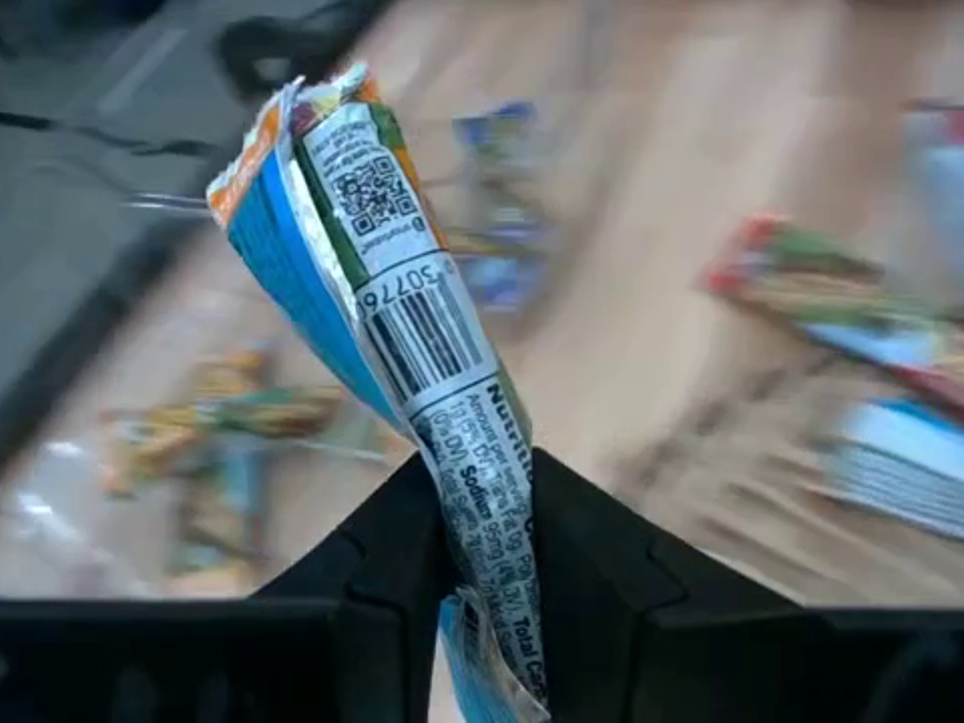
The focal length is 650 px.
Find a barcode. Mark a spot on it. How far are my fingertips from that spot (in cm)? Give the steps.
Where the fingertips would meet: at (485, 482), depth ≈ 11.0 cm
Barcode: at (426, 344), depth ≈ 8.7 cm
Ahead = object depth - fingertip depth = 8.7 - 11.0 = -2.3 cm
Right of the fingertips ≈ -1.0 cm
Down from the fingertips ≈ -2.2 cm
Total distance = √(ahead² + right² + down²) = √((-2.3)² + (-1.0)² + (-2.2)²) = 3.3 cm
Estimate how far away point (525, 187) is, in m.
0.36
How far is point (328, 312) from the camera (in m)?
0.09
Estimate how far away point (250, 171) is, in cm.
9.4
